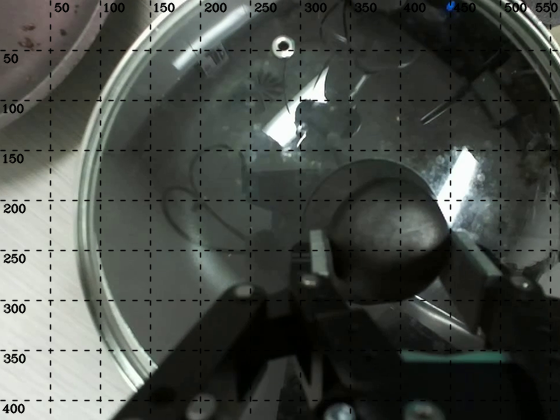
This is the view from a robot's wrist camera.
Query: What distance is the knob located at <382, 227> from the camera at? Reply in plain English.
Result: 15.2 cm, roughly.
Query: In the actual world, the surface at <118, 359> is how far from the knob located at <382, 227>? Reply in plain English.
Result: Estimated: 13.0 cm.
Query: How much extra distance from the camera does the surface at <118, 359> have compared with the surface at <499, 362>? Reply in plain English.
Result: 9.9 cm, approximately.
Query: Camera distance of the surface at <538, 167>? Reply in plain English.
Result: It's about 20.7 cm away.
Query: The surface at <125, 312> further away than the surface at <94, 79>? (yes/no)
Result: No
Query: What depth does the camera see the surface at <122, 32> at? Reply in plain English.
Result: I'd estimate 28.9 cm.
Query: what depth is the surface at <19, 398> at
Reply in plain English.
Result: I'd estimate 31.5 cm.
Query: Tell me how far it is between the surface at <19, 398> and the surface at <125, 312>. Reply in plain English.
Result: approx 18.0 cm
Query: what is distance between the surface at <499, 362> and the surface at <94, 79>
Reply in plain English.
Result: Straight line: 28.7 cm.
